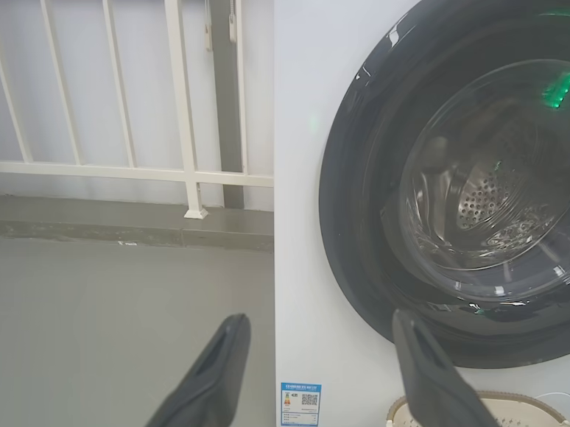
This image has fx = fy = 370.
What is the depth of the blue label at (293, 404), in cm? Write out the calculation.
Actual size ≈ 6.6 cm
Endpoints: (279, 404), (320, 406)
Apparent size = sqrt((320 - 279)^2 + (406 - 404)^2) = 41 px
Distance = focal length * actual size / apparent size = 370 * 6.6 / 41 = 59.6 cm
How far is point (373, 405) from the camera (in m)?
0.599
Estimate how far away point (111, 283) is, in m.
1.022
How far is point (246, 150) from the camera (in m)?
1.112
